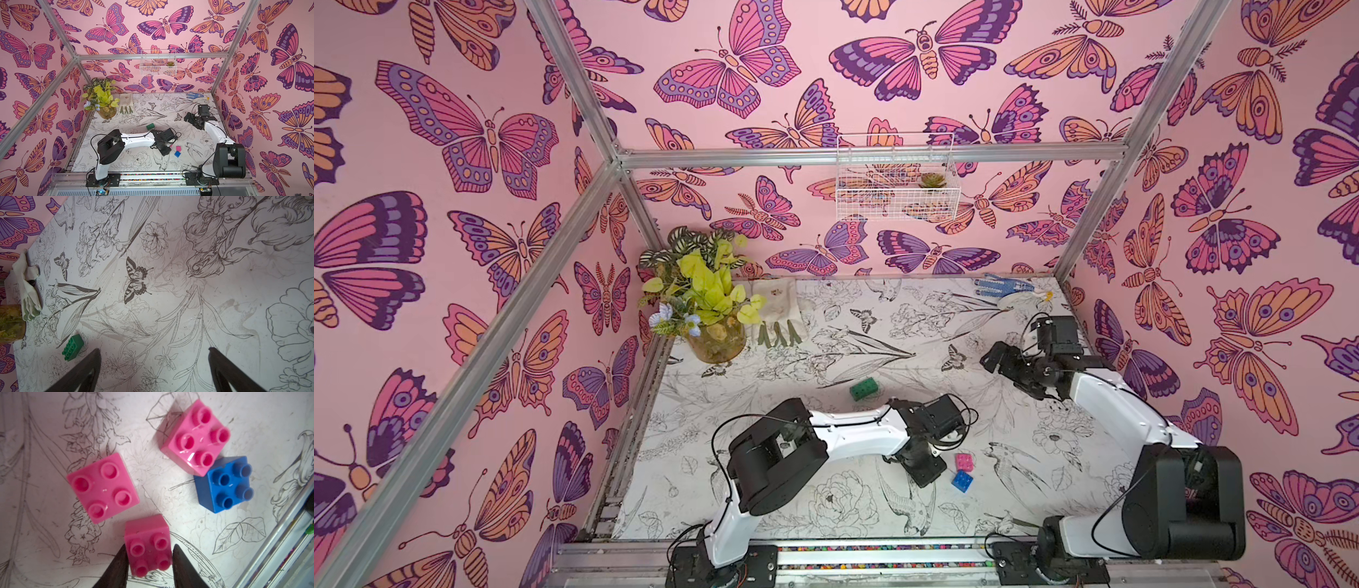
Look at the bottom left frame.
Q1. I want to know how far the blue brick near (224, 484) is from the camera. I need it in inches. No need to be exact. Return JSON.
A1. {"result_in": 3}

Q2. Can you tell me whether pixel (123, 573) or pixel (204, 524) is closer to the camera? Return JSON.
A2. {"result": "pixel (123, 573)"}

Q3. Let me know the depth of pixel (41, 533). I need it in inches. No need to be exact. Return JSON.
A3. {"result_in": 3}

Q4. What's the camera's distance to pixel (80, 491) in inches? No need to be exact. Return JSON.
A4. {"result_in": 2}

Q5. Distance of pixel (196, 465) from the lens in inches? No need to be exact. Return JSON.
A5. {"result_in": 3}

